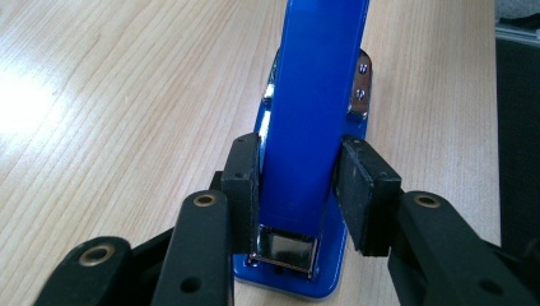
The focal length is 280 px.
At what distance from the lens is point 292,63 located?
8.5 cm

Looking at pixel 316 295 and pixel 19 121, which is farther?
pixel 19 121

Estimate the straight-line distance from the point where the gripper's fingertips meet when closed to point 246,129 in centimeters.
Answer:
5.0

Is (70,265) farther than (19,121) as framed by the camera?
No

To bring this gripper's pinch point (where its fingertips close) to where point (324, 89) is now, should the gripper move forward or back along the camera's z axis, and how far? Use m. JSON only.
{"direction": "back", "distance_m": 0.026}

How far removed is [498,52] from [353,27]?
0.564 ft

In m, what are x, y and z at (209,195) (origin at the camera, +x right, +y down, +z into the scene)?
(-0.016, 0.011, 0.071)

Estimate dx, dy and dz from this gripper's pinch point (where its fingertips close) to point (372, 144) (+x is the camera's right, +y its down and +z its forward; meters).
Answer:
(0.044, -0.006, 0.034)

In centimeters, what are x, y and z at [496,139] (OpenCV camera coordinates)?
(11.8, -0.7, 14.4)

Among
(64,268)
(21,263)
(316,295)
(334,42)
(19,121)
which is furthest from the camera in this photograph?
(19,121)

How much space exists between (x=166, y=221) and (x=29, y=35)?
0.596 feet

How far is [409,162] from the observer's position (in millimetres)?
140

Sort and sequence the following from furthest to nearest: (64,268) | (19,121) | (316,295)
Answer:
(19,121) > (316,295) > (64,268)

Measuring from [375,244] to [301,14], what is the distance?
0.227 feet

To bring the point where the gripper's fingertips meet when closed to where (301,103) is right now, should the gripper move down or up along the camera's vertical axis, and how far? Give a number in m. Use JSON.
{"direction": "up", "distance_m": 0.017}

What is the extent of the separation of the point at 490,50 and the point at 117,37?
0.245 m

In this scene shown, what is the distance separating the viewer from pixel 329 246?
0.114 meters

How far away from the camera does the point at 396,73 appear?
16.5 cm

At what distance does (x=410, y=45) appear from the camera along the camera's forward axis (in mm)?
175

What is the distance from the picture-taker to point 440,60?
16.8 centimetres

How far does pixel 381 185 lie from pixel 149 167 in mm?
120

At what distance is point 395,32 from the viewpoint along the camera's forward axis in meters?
0.180

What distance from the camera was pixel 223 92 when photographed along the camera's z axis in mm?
166

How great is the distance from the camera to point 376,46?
0.175 metres

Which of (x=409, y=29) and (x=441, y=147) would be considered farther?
(x=409, y=29)

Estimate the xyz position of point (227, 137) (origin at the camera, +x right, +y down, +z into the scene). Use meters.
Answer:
(-0.024, -0.009, 0.152)

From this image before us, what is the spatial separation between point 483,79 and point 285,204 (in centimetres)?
15.1
